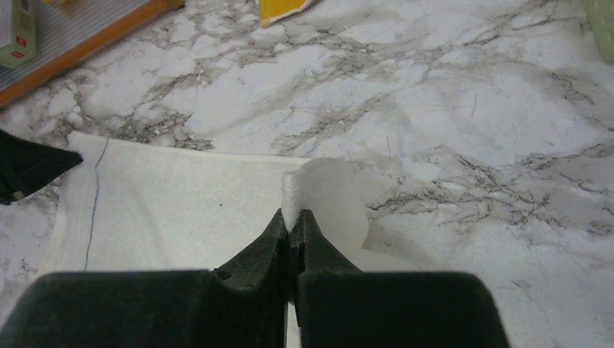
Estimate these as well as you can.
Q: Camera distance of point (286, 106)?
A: about 34.2 centimetres
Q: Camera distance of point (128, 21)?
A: about 41.8 centimetres
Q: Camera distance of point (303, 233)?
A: about 10.7 centimetres
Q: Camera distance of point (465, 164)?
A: about 27.5 centimetres
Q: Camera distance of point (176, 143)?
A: about 38.4 centimetres
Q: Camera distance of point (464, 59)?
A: about 29.0 centimetres
